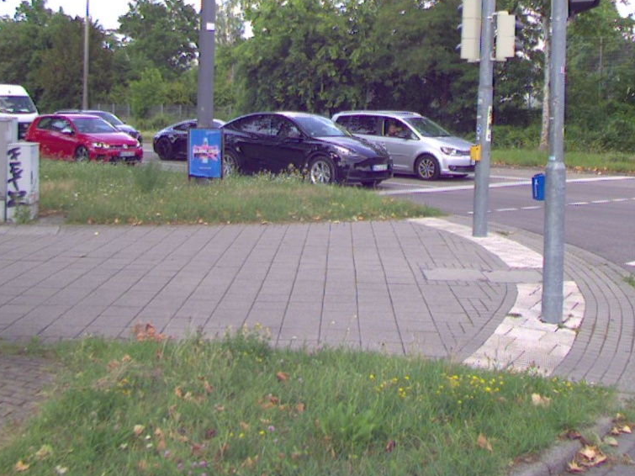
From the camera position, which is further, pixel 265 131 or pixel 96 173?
pixel 265 131

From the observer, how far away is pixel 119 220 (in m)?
11.7

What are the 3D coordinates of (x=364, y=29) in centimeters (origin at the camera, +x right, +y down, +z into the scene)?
(240, -1023, 4175)

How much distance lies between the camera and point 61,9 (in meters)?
72.4

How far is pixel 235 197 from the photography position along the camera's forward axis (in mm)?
12721

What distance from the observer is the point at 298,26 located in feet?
135

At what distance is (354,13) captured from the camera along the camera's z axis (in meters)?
42.6

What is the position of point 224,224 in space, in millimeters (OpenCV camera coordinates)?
(-1312, -196, 11763)

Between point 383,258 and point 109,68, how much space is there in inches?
2604

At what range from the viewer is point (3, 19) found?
7626 cm

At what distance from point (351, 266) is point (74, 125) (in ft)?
54.0

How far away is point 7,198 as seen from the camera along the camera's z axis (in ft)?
38.1

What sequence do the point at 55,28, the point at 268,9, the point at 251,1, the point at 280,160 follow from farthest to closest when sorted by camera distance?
1. the point at 55,28
2. the point at 251,1
3. the point at 268,9
4. the point at 280,160

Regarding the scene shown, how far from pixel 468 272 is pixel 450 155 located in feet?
38.0

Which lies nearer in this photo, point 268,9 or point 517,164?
point 517,164

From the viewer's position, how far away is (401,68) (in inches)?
1562

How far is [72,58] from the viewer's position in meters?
67.9

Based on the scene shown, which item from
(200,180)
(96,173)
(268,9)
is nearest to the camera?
(200,180)

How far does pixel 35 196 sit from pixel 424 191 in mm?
8105

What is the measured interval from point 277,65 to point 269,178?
95.8ft

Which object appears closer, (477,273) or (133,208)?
(477,273)

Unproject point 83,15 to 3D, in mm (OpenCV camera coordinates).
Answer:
(-19987, -18207, 69360)

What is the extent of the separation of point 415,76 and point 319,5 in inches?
251
